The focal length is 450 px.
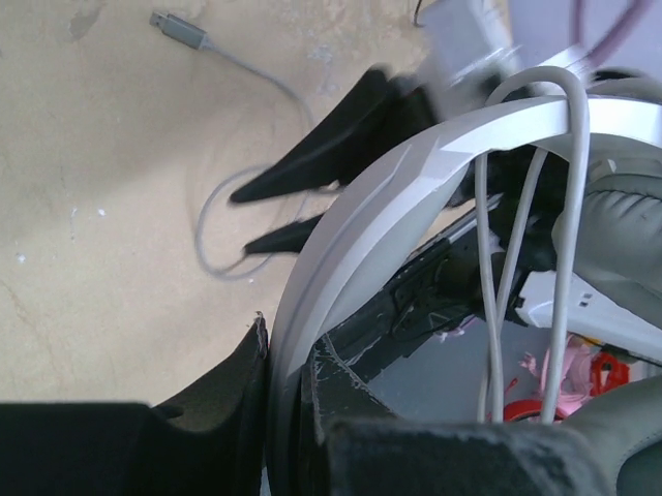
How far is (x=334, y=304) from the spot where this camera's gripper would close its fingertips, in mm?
44

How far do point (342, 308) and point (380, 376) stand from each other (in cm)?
53.9

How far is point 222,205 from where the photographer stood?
447mm

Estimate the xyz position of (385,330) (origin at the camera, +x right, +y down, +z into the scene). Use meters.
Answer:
(0.074, 0.112, 0.610)

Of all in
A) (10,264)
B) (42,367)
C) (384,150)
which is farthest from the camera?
(42,367)

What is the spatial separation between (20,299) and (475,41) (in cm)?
38.1

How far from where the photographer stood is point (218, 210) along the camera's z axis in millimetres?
446

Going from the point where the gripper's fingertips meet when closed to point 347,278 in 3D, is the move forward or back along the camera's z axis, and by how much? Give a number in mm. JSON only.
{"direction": "back", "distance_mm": 46}

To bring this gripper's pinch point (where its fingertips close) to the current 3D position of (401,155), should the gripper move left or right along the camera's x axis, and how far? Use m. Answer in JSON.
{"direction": "right", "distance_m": 0.029}

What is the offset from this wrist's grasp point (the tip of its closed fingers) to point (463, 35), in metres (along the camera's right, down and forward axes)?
(0.067, -0.114, 0.037)

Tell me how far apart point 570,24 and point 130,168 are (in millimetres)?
621

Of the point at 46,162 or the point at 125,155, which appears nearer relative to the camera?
the point at 46,162

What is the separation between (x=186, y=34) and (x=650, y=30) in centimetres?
57.2

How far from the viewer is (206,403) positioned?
0.259 feet

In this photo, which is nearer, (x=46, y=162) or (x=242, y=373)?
(x=242, y=373)

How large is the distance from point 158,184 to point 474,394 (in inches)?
24.85

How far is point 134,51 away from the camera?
14.71 inches

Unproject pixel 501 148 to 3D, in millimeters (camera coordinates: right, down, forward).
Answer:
(41, -24, 109)

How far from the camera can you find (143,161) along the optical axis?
1.292 ft

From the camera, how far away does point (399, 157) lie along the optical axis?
0.11 metres

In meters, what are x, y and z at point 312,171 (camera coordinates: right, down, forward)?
(-0.012, -0.048, 0.276)

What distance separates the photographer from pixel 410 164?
10.6cm

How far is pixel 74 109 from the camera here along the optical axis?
355 mm

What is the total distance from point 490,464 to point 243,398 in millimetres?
57

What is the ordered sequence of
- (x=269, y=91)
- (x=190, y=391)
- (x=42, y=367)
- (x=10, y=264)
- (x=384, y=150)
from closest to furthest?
1. (x=190, y=391)
2. (x=384, y=150)
3. (x=10, y=264)
4. (x=42, y=367)
5. (x=269, y=91)

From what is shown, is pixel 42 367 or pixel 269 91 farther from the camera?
pixel 269 91

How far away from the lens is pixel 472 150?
108 millimetres
